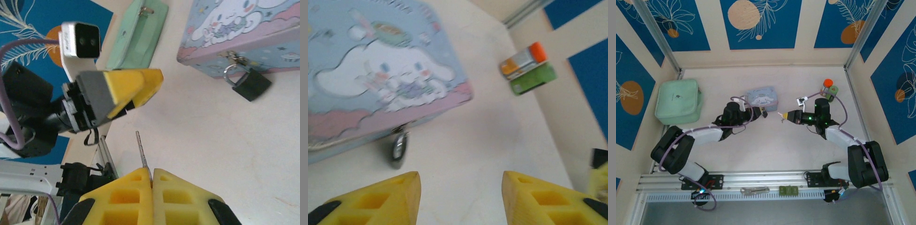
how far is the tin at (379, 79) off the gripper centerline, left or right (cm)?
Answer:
Left by 6.1 cm.
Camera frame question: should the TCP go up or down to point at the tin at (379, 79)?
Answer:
Up.
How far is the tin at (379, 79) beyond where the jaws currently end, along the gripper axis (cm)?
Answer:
6.3 cm.
